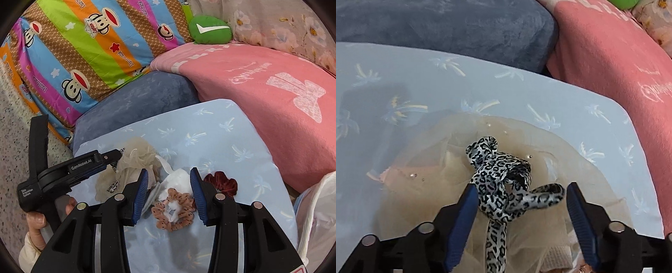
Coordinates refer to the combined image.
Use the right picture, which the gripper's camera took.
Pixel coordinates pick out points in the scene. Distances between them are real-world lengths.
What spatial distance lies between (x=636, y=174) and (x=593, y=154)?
0.10m

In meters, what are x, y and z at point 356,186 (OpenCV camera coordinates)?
(-0.145, 0.049, 0.163)

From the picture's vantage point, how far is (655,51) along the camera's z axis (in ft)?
2.02

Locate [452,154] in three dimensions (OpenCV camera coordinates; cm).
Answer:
(-5.2, 1.8, 20.8)

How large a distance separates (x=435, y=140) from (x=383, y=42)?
9.70 inches

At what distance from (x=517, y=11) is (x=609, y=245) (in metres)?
0.54

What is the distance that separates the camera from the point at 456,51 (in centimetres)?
43.0

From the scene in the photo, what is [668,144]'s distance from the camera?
33.1 cm

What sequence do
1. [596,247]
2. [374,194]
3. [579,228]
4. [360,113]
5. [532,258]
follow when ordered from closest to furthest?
[596,247], [579,228], [532,258], [374,194], [360,113]

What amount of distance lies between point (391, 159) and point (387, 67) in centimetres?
13.6

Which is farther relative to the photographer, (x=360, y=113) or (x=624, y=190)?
(x=624, y=190)

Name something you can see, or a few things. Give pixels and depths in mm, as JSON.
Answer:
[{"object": "beige tulle scrunchie", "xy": [436, 193], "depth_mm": 183}, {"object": "leopard-print ribbon", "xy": [500, 200], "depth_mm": 130}]

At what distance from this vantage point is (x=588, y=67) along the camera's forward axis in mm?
468

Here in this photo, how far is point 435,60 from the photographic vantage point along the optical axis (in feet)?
0.89

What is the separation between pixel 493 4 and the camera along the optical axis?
1.481ft

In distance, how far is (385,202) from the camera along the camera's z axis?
0.548 feet

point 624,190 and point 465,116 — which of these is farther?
point 624,190

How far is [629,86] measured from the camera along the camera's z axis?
1.261ft
